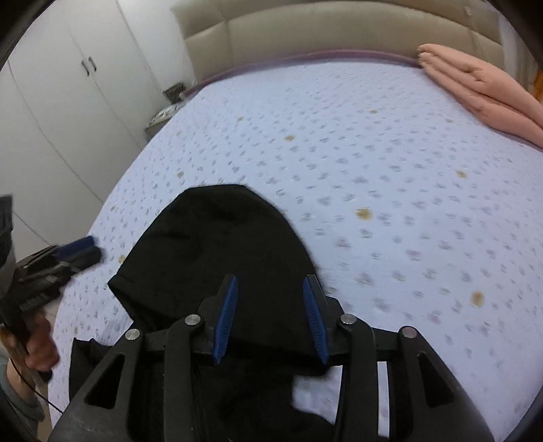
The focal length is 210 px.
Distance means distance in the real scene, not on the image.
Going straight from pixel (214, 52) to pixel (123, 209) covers 0.914 metres.
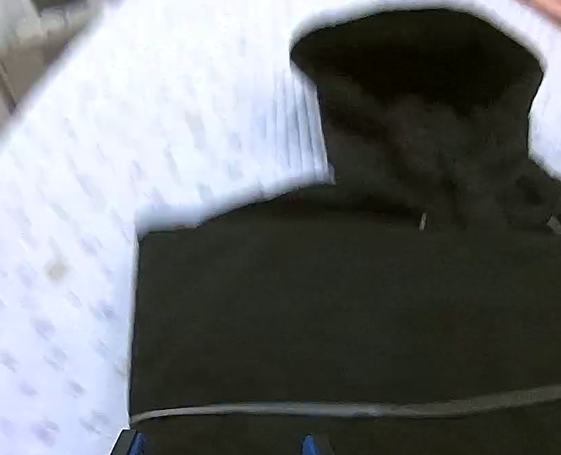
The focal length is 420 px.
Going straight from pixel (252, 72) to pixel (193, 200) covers 0.254 metres.
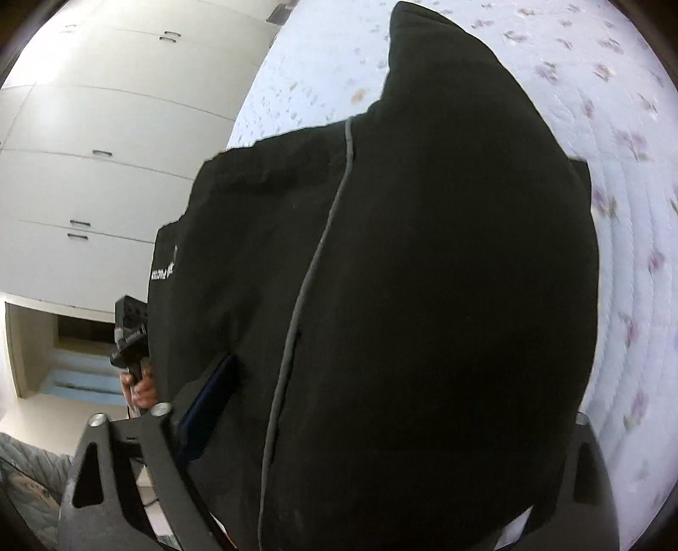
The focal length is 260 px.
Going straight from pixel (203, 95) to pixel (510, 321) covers 1.600 metres.
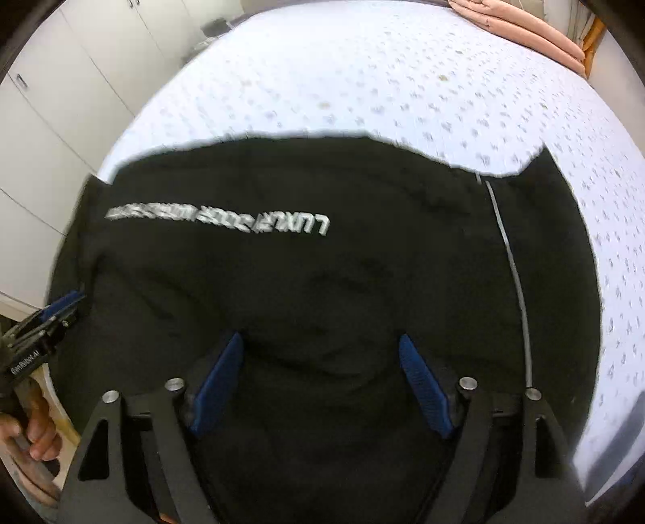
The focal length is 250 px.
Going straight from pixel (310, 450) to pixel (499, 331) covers 0.122 metres.
